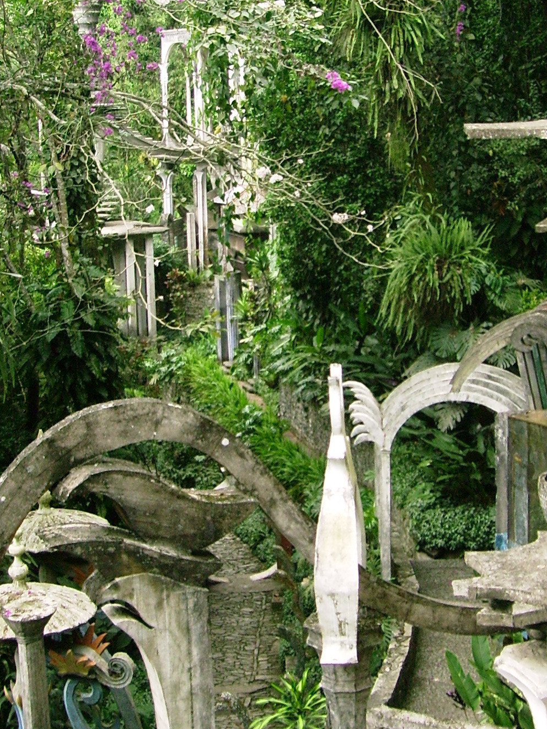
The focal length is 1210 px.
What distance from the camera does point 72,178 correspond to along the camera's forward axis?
11.5 m

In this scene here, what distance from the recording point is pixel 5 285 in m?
10.3

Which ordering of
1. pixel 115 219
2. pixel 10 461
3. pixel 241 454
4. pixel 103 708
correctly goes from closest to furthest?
pixel 241 454
pixel 103 708
pixel 10 461
pixel 115 219

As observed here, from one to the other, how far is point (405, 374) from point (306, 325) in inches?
59.8

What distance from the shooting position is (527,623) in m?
5.38

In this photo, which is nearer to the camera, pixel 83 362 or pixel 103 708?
pixel 103 708

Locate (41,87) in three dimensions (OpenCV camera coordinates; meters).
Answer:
(-1.96, -2.34, 10.34)

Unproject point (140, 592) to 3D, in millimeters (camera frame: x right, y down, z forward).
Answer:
(-519, 891, 4755)

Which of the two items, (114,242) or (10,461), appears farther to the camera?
(114,242)

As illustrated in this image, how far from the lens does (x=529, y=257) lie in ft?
42.5

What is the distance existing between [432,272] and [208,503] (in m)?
7.79

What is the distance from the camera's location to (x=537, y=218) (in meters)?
12.6

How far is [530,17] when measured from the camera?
1242 cm

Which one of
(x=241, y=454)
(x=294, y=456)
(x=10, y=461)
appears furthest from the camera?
(x=294, y=456)

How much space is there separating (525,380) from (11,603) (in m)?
5.41

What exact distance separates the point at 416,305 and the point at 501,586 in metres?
7.01

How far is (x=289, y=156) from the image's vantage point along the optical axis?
12.7m

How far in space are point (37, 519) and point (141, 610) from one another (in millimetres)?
936

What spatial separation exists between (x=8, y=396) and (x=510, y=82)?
6.25 m

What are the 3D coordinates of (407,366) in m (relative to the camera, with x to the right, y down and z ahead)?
(1.47, 0.03, 13.14)

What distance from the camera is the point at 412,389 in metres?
10.6

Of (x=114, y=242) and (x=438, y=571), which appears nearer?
(x=438, y=571)

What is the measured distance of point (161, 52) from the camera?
12.2 m
